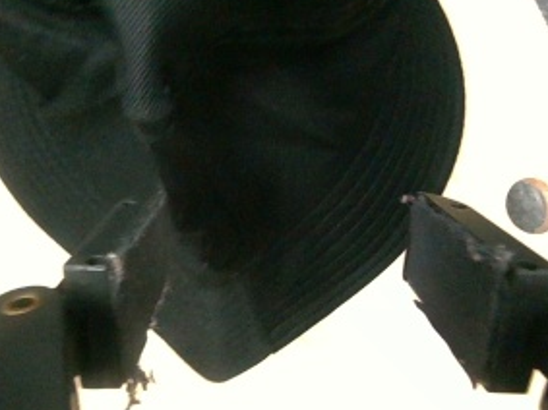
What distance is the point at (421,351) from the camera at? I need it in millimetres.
360 millimetres
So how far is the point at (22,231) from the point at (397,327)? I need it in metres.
0.327 metres
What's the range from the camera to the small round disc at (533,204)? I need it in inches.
14.8 inches
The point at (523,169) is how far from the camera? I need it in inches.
14.9 inches
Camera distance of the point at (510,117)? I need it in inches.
15.0 inches
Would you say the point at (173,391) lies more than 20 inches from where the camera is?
no
